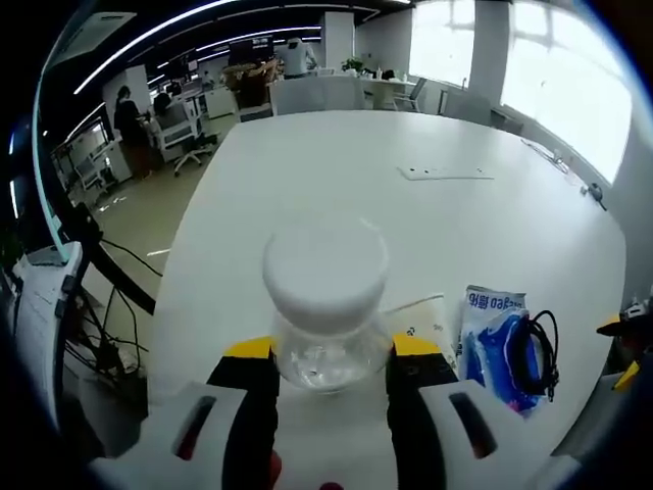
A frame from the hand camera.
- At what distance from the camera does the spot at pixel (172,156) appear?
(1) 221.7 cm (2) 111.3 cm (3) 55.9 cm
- (1) 221.7 cm
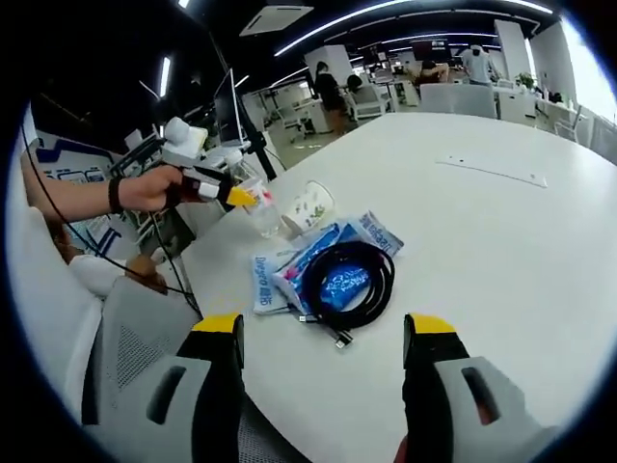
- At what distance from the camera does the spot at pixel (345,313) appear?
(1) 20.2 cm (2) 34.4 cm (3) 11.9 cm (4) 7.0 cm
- (1) 20.2 cm
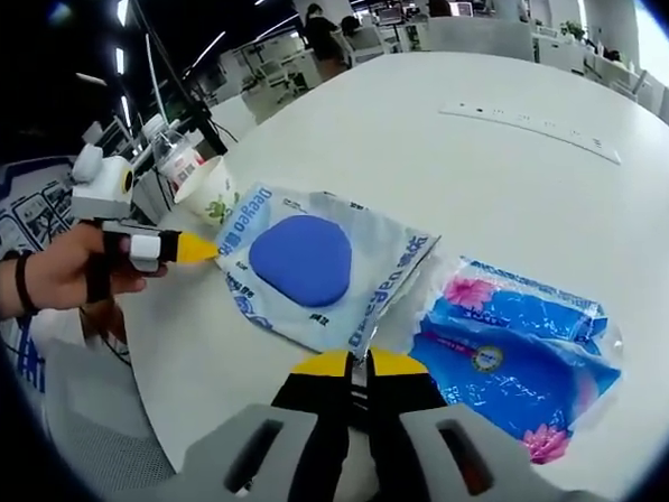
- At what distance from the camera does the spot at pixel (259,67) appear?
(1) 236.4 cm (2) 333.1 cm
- (2) 333.1 cm
